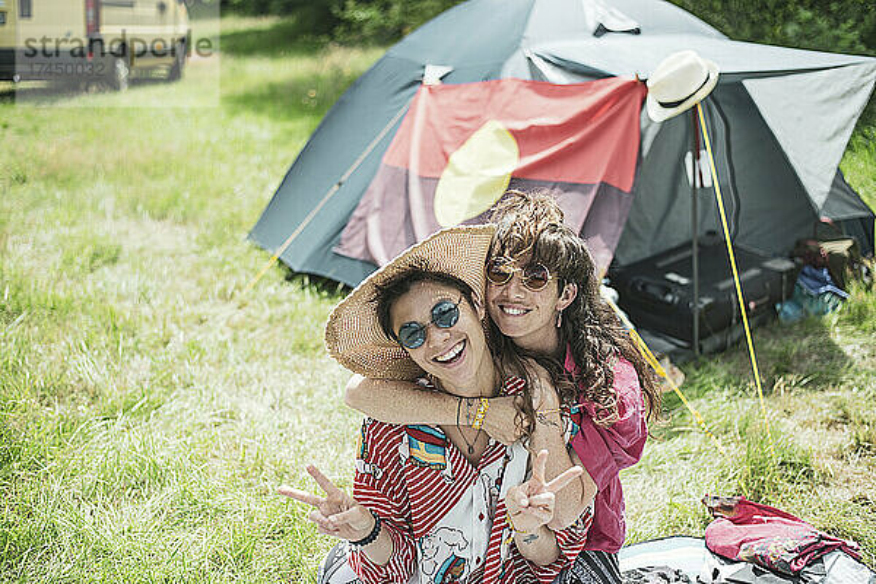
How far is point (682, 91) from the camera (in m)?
2.81
